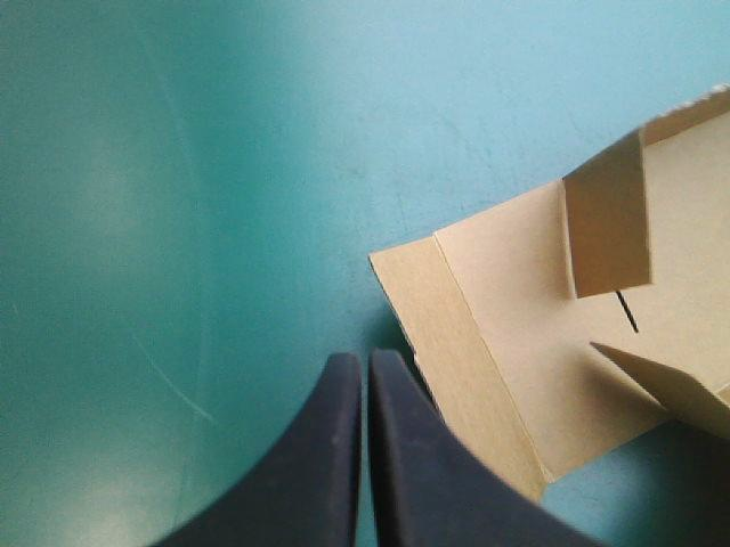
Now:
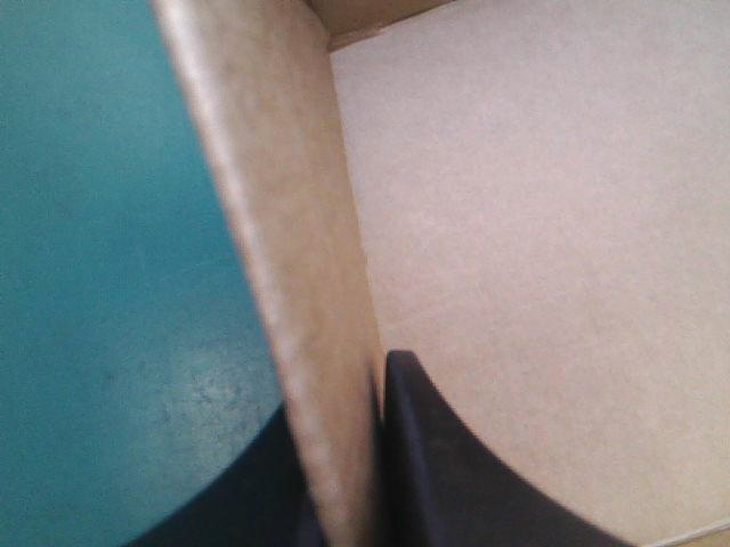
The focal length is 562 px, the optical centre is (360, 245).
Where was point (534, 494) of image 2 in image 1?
on the gripper
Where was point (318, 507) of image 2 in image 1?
on the gripper
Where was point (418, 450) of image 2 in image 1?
on the gripper
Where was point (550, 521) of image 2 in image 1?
on the gripper
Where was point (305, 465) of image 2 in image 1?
on the gripper
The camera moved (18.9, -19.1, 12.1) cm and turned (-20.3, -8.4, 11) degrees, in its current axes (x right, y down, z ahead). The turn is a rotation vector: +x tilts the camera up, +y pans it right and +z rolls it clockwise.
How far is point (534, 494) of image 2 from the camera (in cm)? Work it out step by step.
Match in image 1: it moves with the camera, so can't triangulate
Estimated depth ~ 6.9 cm
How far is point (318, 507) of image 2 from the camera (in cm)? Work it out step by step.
Match in image 1: it moves with the camera, so can't triangulate
Estimated depth ~ 6.6 cm
